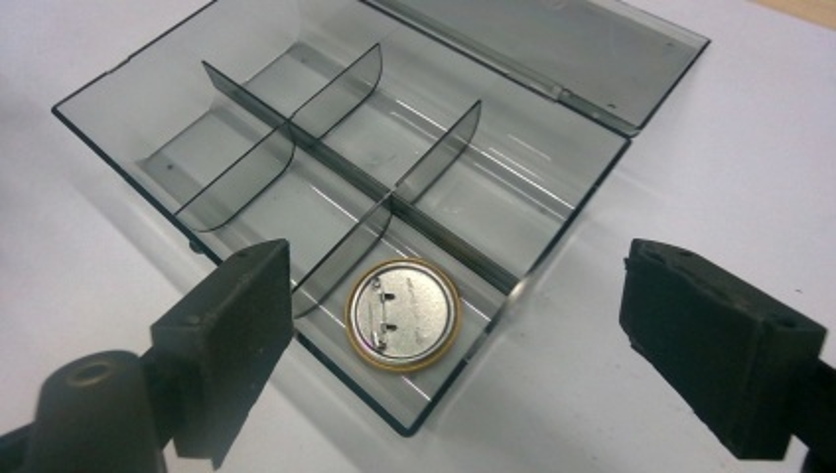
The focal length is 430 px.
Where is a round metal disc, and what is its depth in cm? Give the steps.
Pixel: (405, 306)
Endpoints: (348, 314), (458, 314)
Size in the image = 458 - 348 = 110 px
Physical size: about 4.2 cm
Distance = focal length * physical size / size in the image = 430 * 4.2 / 110 = 16.4 cm
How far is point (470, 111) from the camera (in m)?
0.179
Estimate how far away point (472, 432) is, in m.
0.148
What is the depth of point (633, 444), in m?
0.144
